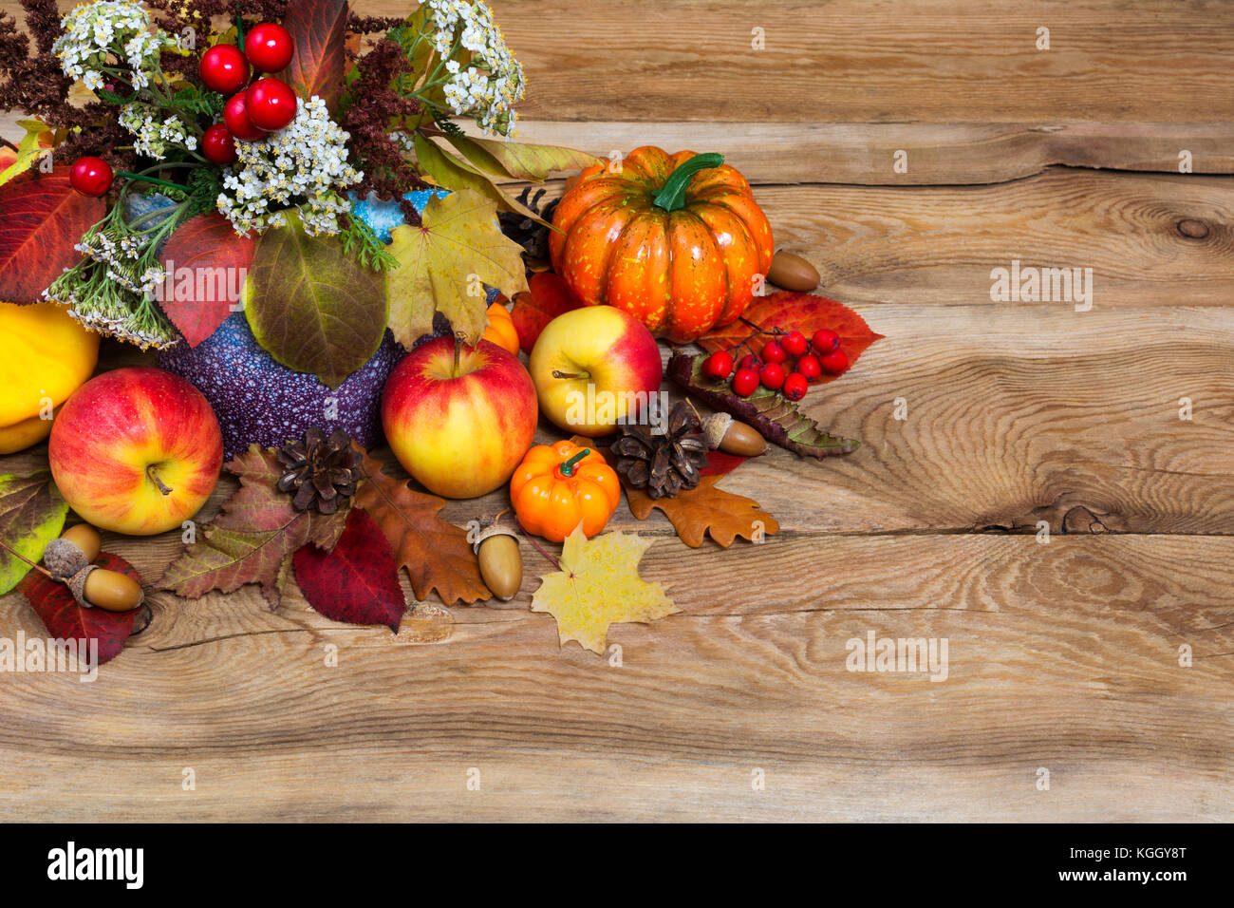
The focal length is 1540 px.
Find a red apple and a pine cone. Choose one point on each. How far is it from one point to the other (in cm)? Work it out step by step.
Red apple: pixel (136, 451), depth ≈ 61.2 cm
Pine cone: pixel (663, 455), depth ≈ 67.1 cm
Gap in the image plane ≈ 21.1 cm
Depth gap = 67.1 − 61.2 = 5.9 cm
Straight-line distance = √(gap in the image plane² + depth gap²) = √(21.1² + 5.9²) = 21.9 cm
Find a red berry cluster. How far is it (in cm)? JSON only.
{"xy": [239, 106], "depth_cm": 56.4}
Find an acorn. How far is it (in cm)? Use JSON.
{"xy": [500, 561], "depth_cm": 63.9}
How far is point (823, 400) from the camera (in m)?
0.729
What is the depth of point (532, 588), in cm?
65.1
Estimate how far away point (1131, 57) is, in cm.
92.9
